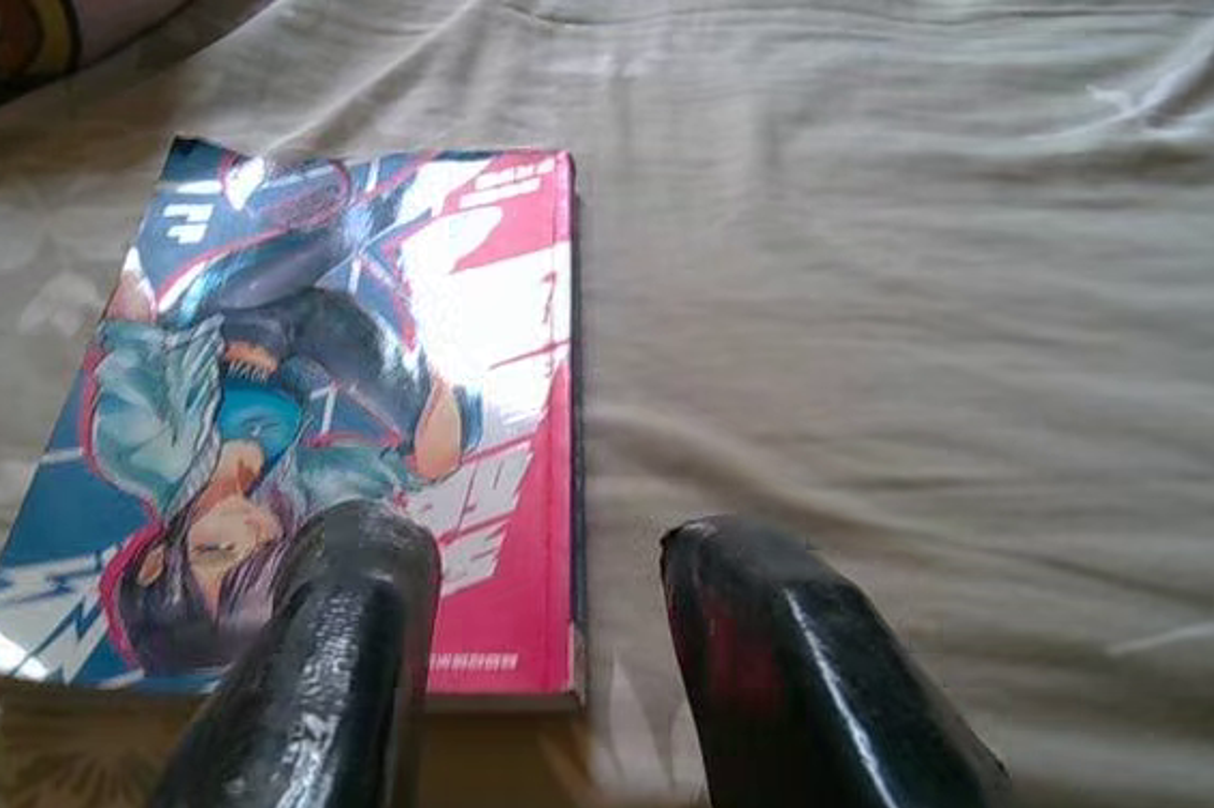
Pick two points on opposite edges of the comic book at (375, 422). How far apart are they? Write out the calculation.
Physical span ≈ 15.3 cm
Opposite edges: (59, 416), (575, 426)
Span in the image = sqrt((575 - 59)^2 + (426 - 416)^2) = 516 px
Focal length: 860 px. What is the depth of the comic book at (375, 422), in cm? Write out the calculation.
Depth = focal length * physical span / span in the image = 860 * 15.3 / 516 = 25.5 cm
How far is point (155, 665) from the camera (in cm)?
21.7
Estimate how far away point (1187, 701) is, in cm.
21.1
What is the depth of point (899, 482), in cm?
24.3
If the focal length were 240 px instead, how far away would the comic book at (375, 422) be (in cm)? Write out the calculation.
Depth = focal length * physical span / span in the image = 240 * 15.3 / 516 = 7.1 cm
